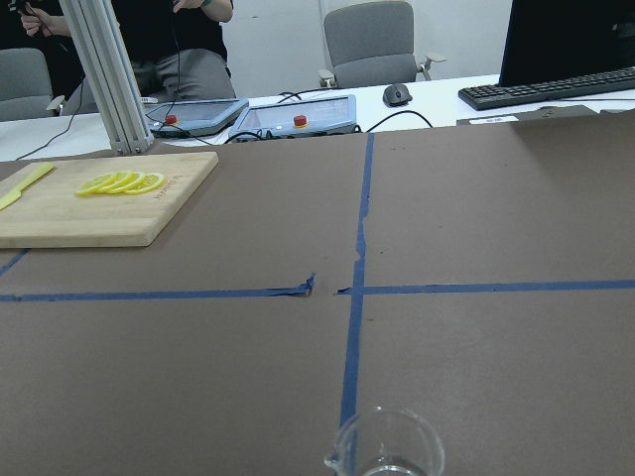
Give me the depth of the spot at pixel column 129, row 324.
40.3 centimeters
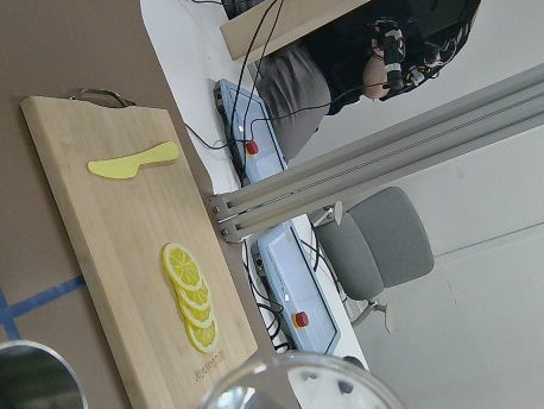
Give me the depth of the spot at pixel column 16, row 218.
44.1 centimeters
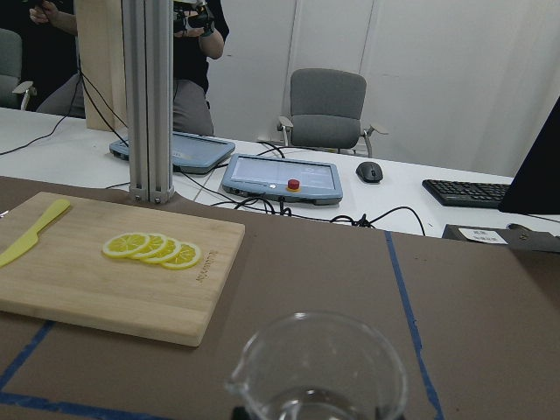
Give me the depth of the spot at pixel column 470, row 78.
237.8 centimeters
